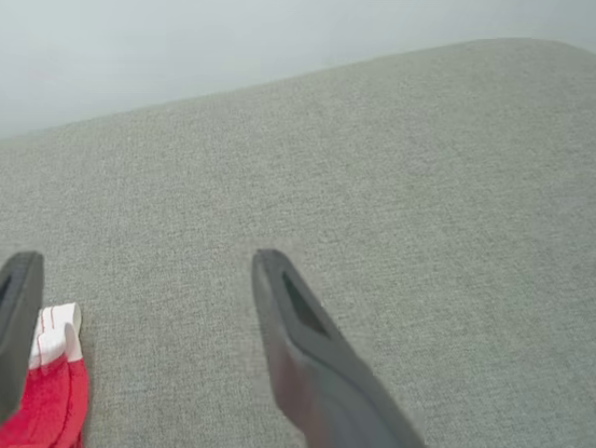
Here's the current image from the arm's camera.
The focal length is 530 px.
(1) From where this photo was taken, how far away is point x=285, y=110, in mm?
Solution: 385 millimetres
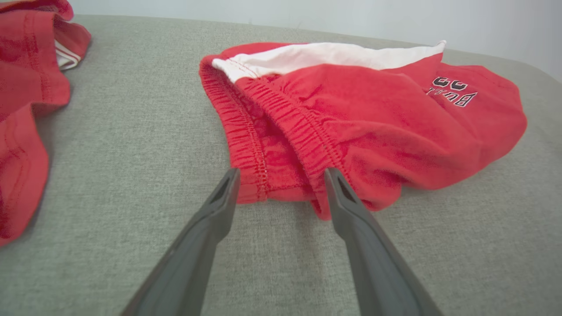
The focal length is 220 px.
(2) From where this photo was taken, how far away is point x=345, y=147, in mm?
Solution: 113 millimetres
